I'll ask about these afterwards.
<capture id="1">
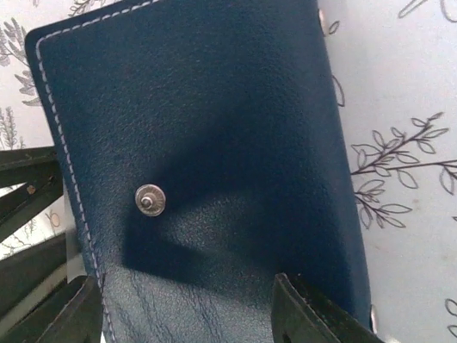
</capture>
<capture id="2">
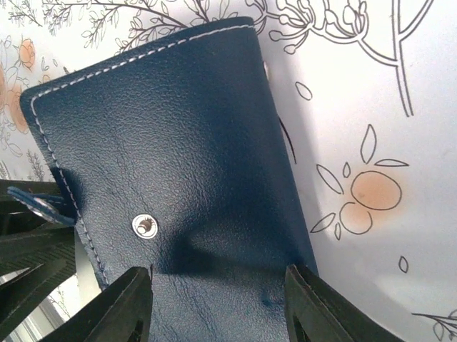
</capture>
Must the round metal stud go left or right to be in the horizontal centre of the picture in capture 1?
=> Right.
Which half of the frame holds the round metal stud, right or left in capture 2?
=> Left.
